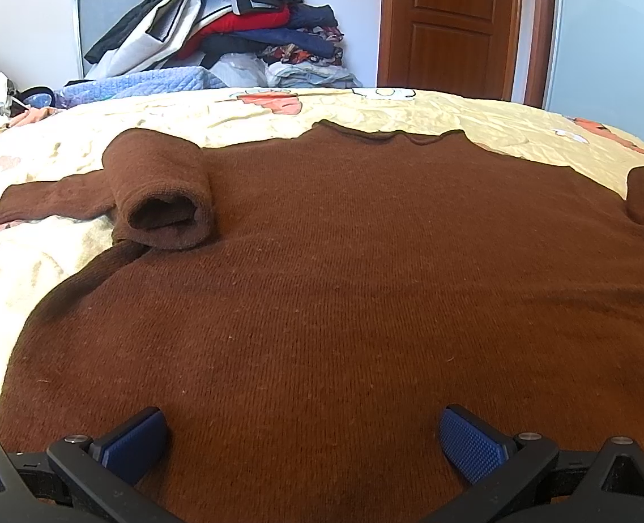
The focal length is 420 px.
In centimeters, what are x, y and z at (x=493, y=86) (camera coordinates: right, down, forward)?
(108.0, -113.1, 236.6)

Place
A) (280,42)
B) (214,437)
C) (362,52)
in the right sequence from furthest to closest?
1. (362,52)
2. (280,42)
3. (214,437)

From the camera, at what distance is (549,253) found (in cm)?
23.4

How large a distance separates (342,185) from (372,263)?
94 millimetres

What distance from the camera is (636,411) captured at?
13.8 cm

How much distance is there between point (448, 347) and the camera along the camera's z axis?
0.17 metres

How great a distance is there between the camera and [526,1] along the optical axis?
6.626ft

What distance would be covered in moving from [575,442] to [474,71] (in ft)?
8.72

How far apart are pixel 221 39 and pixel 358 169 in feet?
5.78

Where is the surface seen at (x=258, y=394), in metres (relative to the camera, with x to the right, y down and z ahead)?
(-0.021, 0.045, 0.137)

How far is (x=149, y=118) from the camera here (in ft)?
1.64

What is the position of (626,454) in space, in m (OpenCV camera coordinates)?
(0.071, 0.041, 0.070)

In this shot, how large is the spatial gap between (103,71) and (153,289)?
80.74 inches

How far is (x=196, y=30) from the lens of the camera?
1620mm

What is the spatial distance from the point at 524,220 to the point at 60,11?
278.4 centimetres

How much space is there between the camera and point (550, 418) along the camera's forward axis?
137 mm

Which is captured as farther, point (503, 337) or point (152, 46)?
point (152, 46)

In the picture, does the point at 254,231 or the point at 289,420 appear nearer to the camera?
the point at 289,420

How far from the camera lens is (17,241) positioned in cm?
24.2

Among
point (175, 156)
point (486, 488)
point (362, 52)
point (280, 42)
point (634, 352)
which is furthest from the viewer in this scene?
point (362, 52)

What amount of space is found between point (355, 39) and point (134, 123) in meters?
2.07

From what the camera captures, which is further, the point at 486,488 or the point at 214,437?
the point at 214,437

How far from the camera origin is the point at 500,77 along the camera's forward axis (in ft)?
7.66
